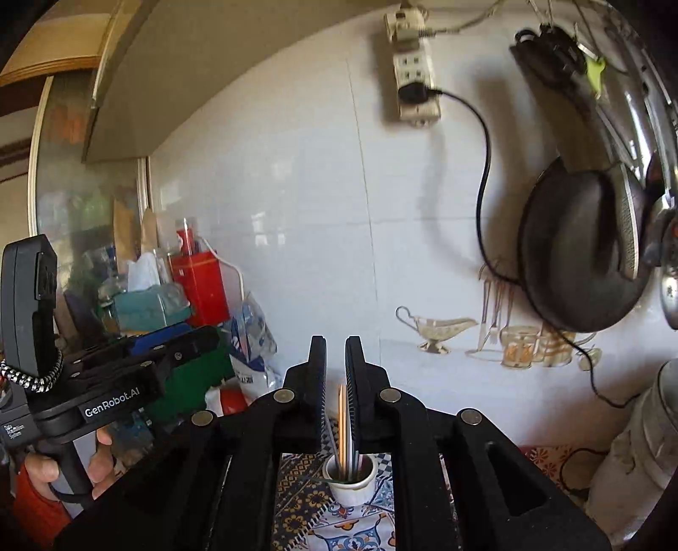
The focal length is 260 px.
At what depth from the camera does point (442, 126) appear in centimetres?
32.3

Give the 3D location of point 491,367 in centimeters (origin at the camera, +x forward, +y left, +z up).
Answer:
(36.0, -26.7, -14.6)

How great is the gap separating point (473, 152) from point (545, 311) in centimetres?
24.9

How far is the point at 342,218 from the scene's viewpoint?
453mm

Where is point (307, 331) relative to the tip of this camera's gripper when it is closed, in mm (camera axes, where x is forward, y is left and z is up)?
(423, 53, -73)

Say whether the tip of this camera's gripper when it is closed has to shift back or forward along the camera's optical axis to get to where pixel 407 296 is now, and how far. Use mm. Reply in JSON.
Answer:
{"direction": "forward", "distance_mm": 290}

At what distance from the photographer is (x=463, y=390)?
39.3 cm

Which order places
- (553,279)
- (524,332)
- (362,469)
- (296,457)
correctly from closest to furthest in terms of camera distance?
1. (553,279)
2. (524,332)
3. (362,469)
4. (296,457)

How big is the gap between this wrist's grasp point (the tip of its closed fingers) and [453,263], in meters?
0.309

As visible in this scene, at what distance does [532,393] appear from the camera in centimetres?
32.1

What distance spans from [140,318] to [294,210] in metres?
0.473

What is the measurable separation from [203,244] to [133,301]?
26.2 centimetres

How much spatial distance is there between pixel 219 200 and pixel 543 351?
0.779m

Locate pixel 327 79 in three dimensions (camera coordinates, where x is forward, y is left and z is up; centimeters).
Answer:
(39.8, 0.8, 38.7)

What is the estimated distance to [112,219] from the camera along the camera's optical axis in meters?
0.637

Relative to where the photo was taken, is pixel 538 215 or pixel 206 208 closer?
pixel 538 215

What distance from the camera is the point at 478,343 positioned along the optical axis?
14.47 inches

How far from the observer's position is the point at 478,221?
0.330m

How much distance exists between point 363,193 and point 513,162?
0.826ft

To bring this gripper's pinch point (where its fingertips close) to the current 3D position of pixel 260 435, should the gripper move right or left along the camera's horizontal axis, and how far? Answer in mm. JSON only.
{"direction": "left", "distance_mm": 20}

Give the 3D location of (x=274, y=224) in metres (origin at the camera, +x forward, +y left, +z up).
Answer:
(0.538, 0.120, 0.117)

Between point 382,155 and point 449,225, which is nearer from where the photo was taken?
point 449,225

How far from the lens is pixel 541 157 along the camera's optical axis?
25.4 cm

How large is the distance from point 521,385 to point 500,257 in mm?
226

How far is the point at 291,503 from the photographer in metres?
0.348

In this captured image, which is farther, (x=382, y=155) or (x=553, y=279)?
(x=382, y=155)

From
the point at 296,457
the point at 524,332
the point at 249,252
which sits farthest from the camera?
the point at 249,252
